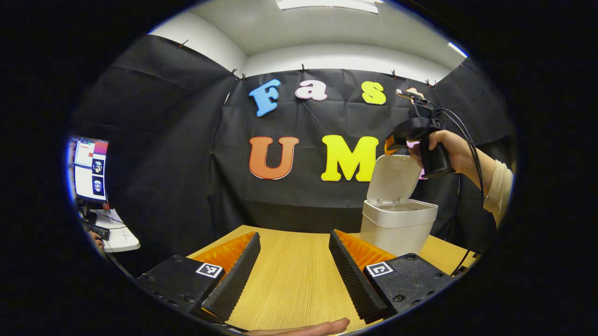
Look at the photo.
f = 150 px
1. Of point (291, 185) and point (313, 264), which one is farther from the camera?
Point (291, 185)
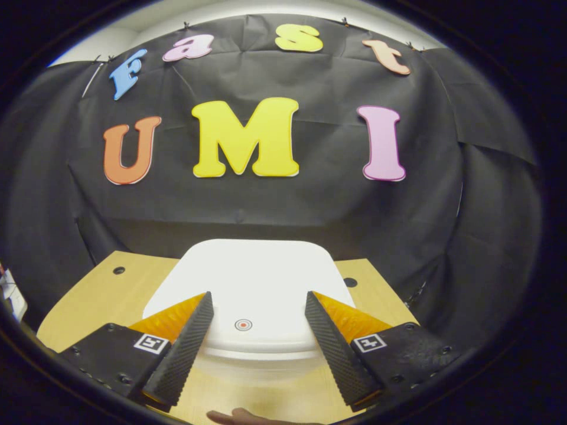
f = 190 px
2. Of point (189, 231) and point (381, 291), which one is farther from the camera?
Point (189, 231)
